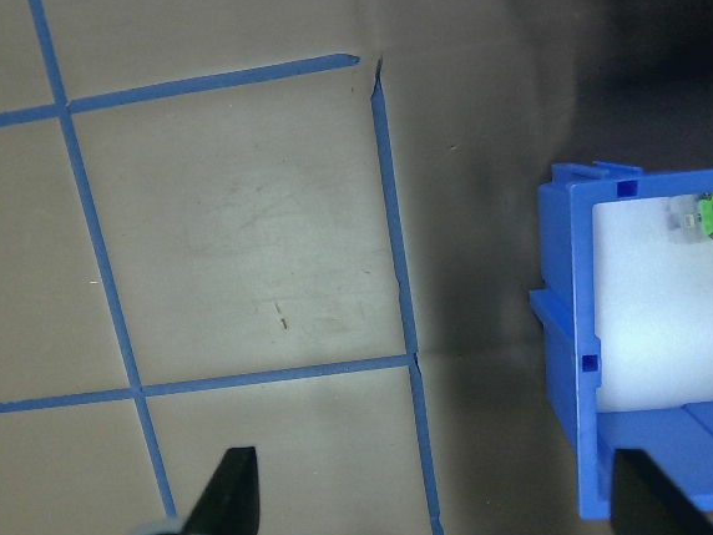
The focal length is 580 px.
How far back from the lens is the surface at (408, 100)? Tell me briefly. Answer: Looks like 42.2cm.
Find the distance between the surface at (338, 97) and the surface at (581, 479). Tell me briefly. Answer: Estimated: 30.4cm.
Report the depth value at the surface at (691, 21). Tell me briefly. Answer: I'd say 39.1cm.
